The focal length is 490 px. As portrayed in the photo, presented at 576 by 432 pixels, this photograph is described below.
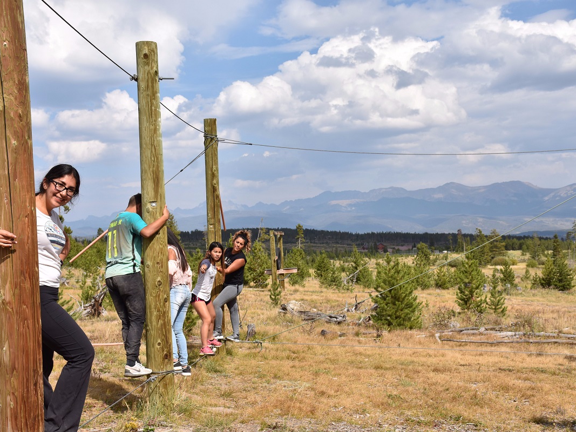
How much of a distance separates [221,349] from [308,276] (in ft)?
118

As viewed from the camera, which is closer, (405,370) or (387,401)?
(387,401)

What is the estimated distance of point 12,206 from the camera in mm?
3054

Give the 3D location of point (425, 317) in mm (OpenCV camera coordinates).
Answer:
(5187, 3836, 18600)

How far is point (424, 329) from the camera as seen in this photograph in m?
16.0

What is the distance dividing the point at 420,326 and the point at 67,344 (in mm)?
13861

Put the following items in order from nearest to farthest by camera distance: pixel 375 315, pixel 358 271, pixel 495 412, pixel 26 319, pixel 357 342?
pixel 26 319 → pixel 495 412 → pixel 357 342 → pixel 375 315 → pixel 358 271

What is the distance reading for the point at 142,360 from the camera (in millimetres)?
8256

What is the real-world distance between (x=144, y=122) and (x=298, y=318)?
38.8ft

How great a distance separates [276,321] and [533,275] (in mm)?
43809

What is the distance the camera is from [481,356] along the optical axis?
11580mm

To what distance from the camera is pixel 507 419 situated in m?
6.24

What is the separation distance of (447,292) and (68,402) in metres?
34.5

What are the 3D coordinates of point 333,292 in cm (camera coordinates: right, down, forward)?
(294, 490, 3158)

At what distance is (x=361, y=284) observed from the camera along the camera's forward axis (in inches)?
1471

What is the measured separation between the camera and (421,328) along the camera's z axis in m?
16.0

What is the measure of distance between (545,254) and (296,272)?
2300 inches

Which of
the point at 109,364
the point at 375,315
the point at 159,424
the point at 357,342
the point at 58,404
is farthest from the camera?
the point at 375,315

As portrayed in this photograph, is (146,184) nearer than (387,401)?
Yes

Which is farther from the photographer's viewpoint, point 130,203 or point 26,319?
point 130,203

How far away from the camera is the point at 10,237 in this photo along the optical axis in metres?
3.01

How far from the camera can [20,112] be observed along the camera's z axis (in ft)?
10.2

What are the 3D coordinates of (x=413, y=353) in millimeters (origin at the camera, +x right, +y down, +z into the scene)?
(2916, 3200, 11490)
